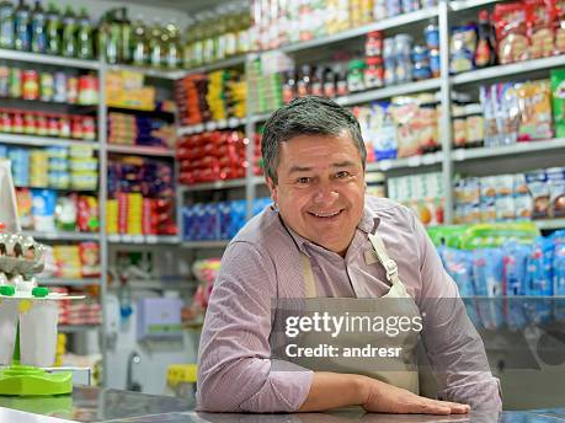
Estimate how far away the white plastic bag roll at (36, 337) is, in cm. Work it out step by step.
Edge pixels: (38, 300), (38, 366)
Real size ≈ 16.3 cm
Apparent size = 366 - 300 = 66 px
Focal length ≈ 1030 px
Depth = focal length * real size / apparent size = 1030 * 16.3 / 66 = 254.4 cm
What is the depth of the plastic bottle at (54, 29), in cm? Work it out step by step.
Edge pixels: (53, 4), (53, 54)
Real size ≈ 35.5 cm
Apparent size = 54 - 4 = 50 px
Depth = focal length * real size / apparent size = 1030 * 35.5 / 50 = 731.3 cm
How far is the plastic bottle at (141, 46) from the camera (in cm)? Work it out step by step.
Edge pixels: (140, 21), (140, 66)
Real size ≈ 34.0 cm
Apparent size = 66 - 21 = 45 px
Depth = focal length * real size / apparent size = 1030 * 34.0 / 45 = 778.2 cm
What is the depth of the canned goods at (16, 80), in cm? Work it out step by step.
Edge pixels: (16, 67), (15, 97)
Real size ≈ 20.9 cm
Apparent size = sqrt((16 - 15)^2 + (97 - 67)^2) = 30 px
Depth = focal length * real size / apparent size = 1030 * 20.9 / 30 = 717.6 cm
